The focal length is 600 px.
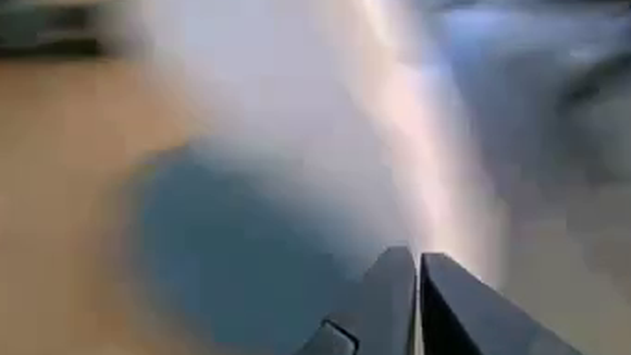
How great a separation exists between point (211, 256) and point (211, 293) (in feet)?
0.126

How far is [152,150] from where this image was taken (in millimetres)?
636

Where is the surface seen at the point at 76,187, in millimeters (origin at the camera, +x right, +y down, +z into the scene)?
(-221, 9, 578)

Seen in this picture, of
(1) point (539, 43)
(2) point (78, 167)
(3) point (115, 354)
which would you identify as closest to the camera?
(3) point (115, 354)

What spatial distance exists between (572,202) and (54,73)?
216.0cm

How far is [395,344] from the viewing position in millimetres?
68

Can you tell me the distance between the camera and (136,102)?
668mm

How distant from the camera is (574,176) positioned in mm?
2451

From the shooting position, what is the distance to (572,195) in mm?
2376

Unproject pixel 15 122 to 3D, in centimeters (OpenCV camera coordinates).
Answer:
(-28.6, -5.2, 59.6)

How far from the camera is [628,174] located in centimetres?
255.6

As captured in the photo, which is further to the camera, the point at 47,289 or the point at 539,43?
the point at 539,43

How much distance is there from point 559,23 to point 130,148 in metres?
2.688

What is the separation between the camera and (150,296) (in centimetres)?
53.7

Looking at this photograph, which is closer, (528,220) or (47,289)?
(47,289)

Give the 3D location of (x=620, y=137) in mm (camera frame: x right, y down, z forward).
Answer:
(1432, -186, 2703)

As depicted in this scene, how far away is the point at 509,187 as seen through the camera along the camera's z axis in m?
2.306

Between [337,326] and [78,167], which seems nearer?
[337,326]

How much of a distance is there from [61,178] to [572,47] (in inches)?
109.23

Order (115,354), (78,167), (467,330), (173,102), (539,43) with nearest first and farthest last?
(467,330)
(115,354)
(78,167)
(173,102)
(539,43)

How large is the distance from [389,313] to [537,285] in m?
2.137

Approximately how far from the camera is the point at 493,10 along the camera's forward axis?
9.658 ft

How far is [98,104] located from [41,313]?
239 mm
